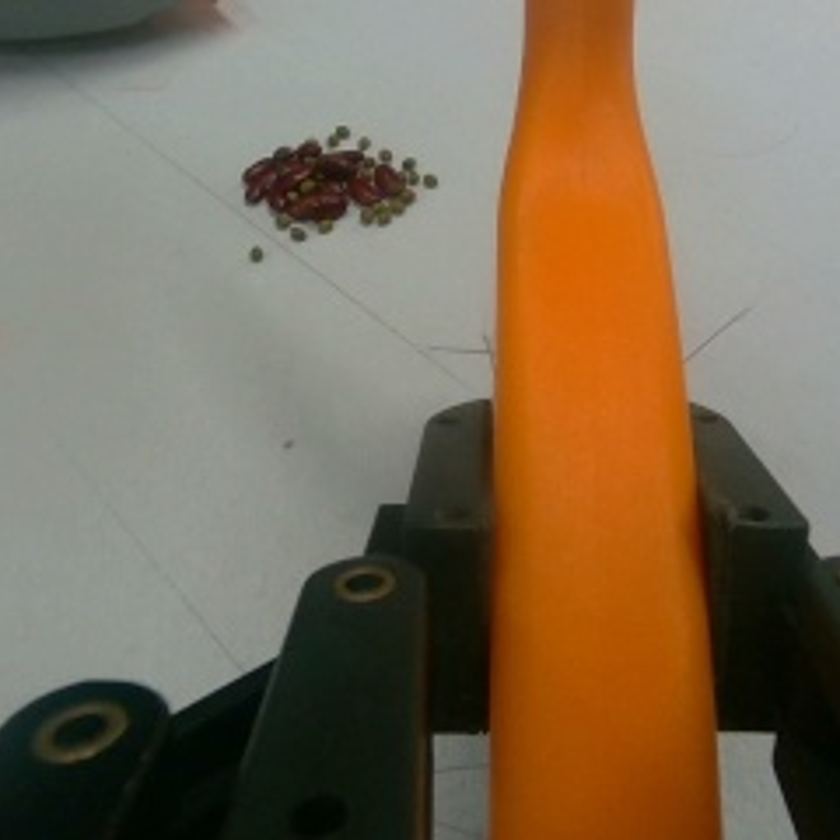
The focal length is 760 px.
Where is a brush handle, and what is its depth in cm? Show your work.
Position in the image: (596, 435)
Edges: (492, 424), (692, 417)
Apparent size = √((692 − 492)² + (424 − 417)²) = 200 px
Real size ≈ 2.4 cm
Distance from the camera = focal length × real size ÷ apparent size = 760 × 2.4 ÷ 200 = 9.1 cm
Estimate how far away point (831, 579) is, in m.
0.071
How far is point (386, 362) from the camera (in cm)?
22.5
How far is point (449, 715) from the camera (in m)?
0.079
